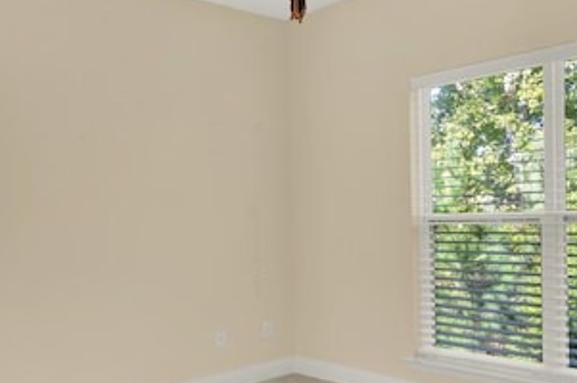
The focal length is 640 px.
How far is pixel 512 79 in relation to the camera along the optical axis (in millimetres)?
3566

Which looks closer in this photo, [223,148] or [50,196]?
[50,196]

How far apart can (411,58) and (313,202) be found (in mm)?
1292

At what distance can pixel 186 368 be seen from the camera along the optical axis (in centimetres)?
434

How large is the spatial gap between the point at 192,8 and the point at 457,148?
201cm

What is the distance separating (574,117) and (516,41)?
0.55 m

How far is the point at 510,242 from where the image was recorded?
3577 millimetres

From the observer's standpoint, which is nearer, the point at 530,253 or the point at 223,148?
the point at 530,253

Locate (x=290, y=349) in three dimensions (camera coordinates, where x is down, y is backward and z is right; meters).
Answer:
(1.20, -4.90, 0.03)

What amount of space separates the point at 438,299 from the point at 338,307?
841 millimetres

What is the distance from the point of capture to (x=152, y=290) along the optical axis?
4205mm

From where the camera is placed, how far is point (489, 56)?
3641mm

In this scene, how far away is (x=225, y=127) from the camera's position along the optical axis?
4.60m

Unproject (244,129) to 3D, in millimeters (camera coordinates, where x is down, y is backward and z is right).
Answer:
(-448, -4708, -303)

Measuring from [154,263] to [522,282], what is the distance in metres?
2.28

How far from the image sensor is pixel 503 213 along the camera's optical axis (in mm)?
3606

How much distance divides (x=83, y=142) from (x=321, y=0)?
1.87m

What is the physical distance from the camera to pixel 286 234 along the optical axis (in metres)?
4.92

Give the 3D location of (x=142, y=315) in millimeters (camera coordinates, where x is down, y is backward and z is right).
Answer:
(782, -4151, -904)

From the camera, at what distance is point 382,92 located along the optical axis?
4273 millimetres

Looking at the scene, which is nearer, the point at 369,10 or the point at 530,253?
the point at 530,253
